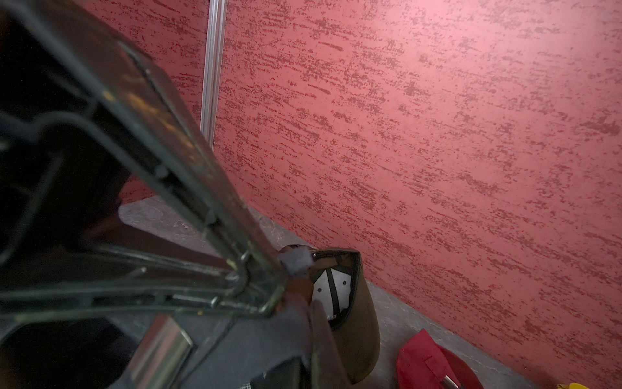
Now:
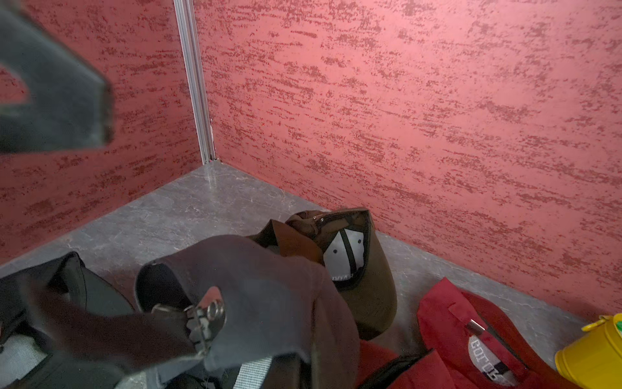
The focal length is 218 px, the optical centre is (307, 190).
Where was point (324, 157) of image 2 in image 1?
[319, 197]
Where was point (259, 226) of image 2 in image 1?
hidden
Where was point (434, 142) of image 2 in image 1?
[421, 201]
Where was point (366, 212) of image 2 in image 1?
[357, 254]
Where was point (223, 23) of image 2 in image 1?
[247, 64]
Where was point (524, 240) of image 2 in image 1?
[493, 302]
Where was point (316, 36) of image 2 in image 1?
[329, 93]
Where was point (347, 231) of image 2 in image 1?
[333, 271]
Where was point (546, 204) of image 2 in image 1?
[511, 271]
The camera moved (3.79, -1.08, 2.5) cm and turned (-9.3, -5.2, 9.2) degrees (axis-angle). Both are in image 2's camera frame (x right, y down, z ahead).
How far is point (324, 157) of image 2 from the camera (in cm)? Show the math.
In image 1: (319, 197)
Lens distortion: small
Without the rotation = (319, 197) rotated by (9.3, 5.2, -9.2) degrees = (337, 158)
Disparity in x = 337 - 324 = 13 px
Pixels from centre = 337 - 307 = 30 px
Depth = (focal length * move right - pixels from centre * move ahead) / disparity = (218 * 3.79 - 30 * 2.5) / 13 = (826.22 - 75) / 13 = 751.22 / 13 = 57.8 cm
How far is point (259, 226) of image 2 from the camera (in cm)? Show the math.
In image 1: hidden, so can't triangulate
Depth by eye ~ 54.5 cm
